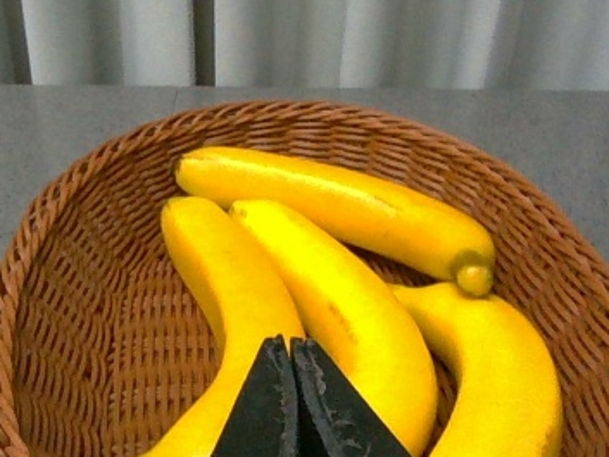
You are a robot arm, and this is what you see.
Q: Tell me how far into the scene the spot at pixel (485, 299) sits, measured from the camera. Answer in centimetres. Leave out the unit.
A: 32.5
Q: I'd like the distance from the camera to the spot at pixel (375, 140). Answer in centimetres. Leave out the unit.
A: 42.2
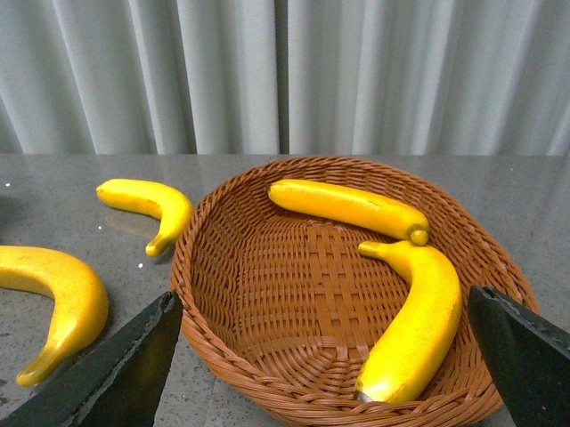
Q: Tell me how far into the scene the spot at pixel (136, 151) sits, measured from the camera. Answer in centimetres. Leave out the unit.
A: 69.7
Q: I'd like the distance from the camera to the spot at pixel (514, 123). Answer in centimetres. Leave out the unit.
A: 64.4
